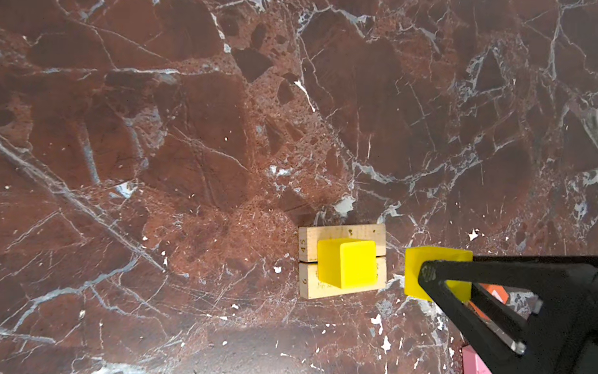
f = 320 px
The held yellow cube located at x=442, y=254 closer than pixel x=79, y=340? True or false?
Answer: False.
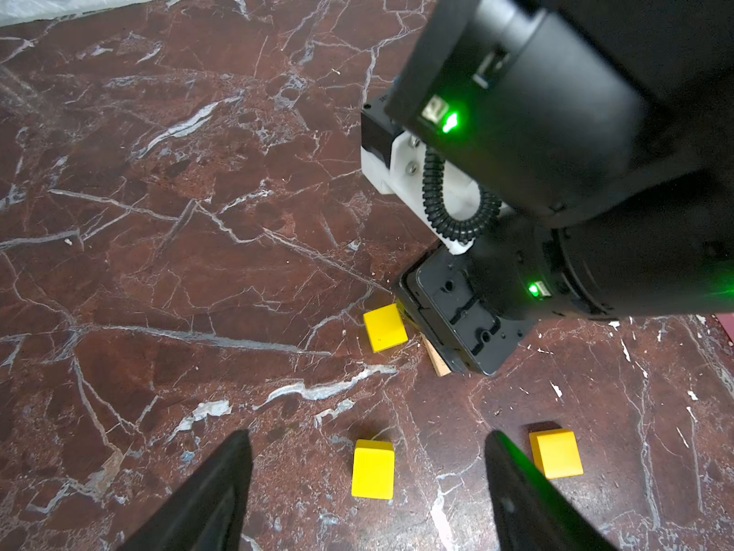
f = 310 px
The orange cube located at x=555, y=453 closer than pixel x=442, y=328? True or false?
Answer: False.
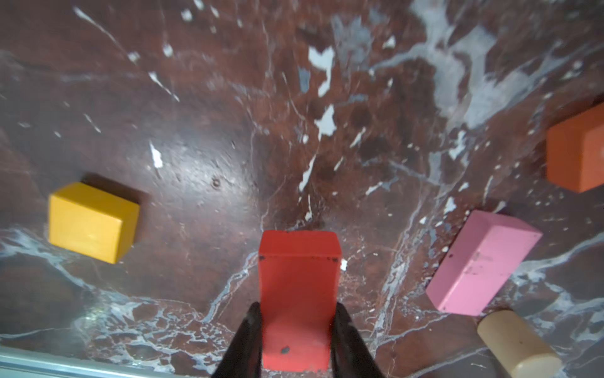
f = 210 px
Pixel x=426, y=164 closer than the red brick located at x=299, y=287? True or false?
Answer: False.
